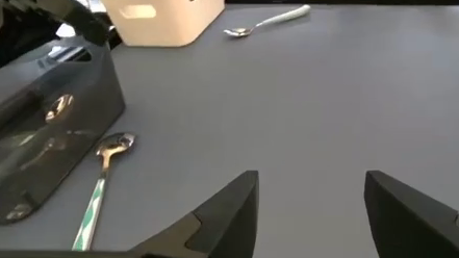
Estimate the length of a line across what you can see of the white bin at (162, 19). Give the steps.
Actual size ≈ 19.7 cm
Edge pixels: (105, 8), (223, 1)
Apparent size = √((223 − 105)² + (8 − 1)²) = 118 px
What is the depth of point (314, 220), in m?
0.251
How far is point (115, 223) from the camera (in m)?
0.263
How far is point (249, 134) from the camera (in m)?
0.337
